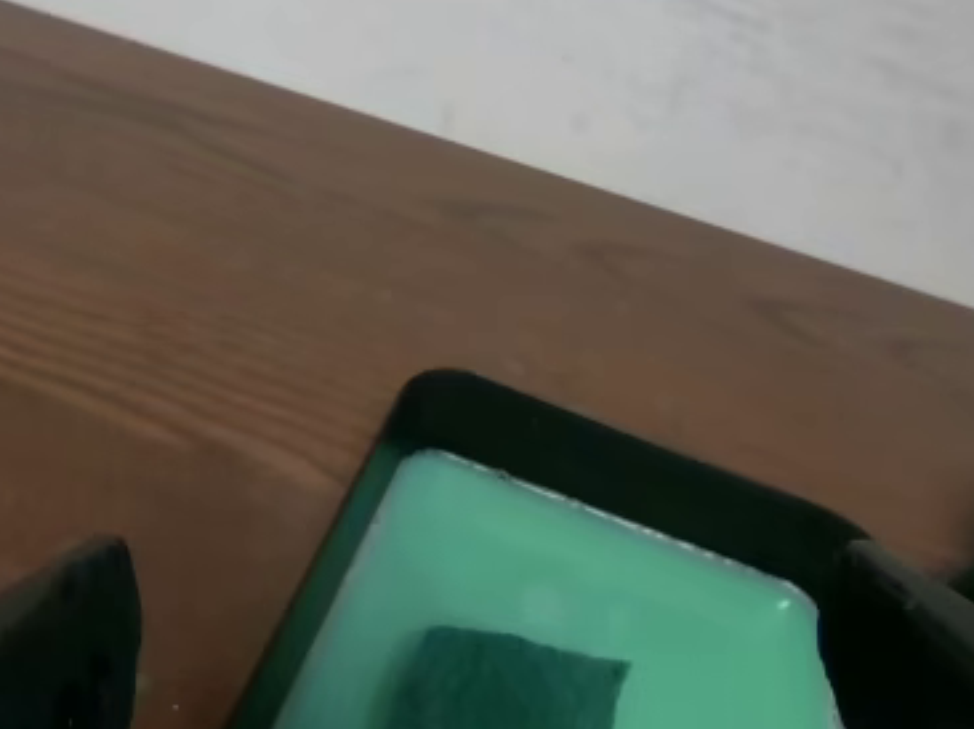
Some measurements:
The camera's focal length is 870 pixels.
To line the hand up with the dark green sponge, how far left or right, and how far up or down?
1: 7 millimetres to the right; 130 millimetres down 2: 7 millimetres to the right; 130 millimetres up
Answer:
1: 7 millimetres to the right; 130 millimetres down
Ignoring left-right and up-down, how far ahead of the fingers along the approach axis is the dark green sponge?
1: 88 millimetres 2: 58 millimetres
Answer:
1: 88 millimetres
